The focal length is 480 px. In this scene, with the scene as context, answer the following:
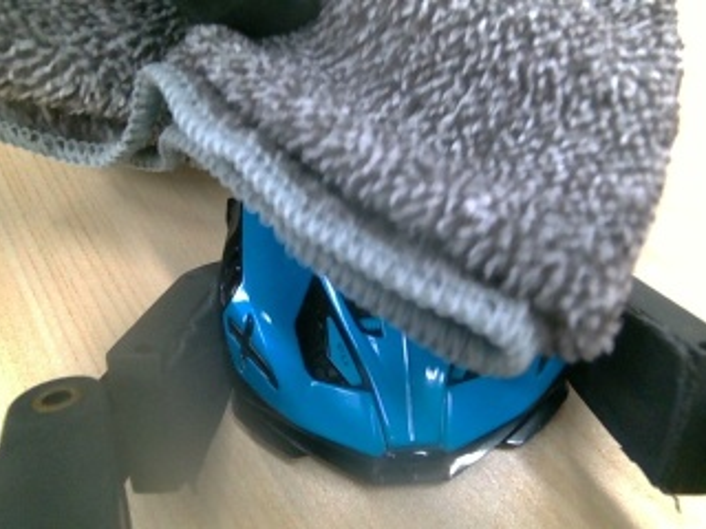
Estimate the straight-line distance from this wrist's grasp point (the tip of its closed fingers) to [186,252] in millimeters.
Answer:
53

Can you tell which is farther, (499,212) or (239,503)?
(239,503)

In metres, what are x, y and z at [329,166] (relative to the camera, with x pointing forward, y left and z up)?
(0.063, 0.003, 0.013)

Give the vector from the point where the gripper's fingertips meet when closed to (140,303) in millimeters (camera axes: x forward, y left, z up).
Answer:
(1, 60, -3)

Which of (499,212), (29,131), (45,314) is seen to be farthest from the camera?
(45,314)

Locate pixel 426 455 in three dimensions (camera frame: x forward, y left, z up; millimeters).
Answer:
(72, -11, -29)

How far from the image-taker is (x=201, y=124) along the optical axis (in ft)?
0.23

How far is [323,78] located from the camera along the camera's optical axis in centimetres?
7.7

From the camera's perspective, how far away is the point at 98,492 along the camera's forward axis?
4.5 centimetres

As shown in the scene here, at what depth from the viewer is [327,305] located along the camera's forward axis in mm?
78

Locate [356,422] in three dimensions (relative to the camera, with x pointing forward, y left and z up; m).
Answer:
(0.073, -0.001, -0.024)

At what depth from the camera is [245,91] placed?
71 millimetres

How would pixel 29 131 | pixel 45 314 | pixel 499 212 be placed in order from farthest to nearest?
pixel 45 314, pixel 29 131, pixel 499 212

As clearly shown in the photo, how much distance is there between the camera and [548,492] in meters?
0.09

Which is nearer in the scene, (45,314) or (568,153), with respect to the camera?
(568,153)

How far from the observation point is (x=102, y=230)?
4.88 inches

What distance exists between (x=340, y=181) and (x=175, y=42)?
46 mm

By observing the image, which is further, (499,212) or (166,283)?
(166,283)

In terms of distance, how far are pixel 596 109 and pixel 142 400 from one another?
0.07m

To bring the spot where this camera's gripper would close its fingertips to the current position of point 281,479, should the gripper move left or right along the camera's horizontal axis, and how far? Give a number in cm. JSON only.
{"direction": "left", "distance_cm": 2.4}

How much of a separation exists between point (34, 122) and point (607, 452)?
0.13 meters

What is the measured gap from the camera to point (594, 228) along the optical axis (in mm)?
60

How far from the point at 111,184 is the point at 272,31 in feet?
0.24

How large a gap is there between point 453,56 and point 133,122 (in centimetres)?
5.6

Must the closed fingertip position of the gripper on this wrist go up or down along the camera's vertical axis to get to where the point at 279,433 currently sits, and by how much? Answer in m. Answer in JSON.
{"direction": "down", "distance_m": 0.022}

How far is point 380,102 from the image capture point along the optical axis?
2.95 inches

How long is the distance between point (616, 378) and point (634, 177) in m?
0.03
